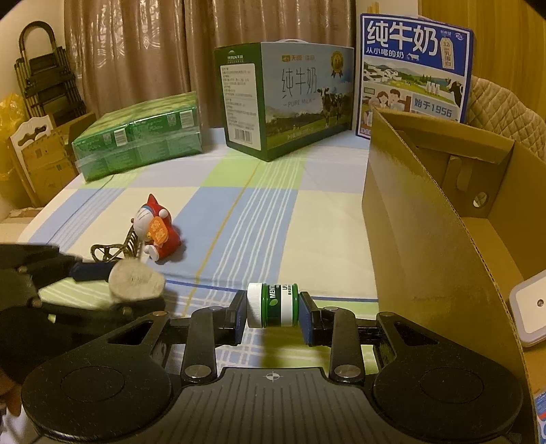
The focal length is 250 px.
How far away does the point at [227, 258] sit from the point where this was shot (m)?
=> 0.257 metres
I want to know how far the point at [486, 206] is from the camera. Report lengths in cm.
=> 26.6 centimetres
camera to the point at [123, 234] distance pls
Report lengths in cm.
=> 29.2 centimetres
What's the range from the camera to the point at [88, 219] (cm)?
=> 32.5 centimetres
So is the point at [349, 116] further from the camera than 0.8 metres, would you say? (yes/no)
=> no
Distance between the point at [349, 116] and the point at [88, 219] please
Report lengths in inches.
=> 22.1 inches
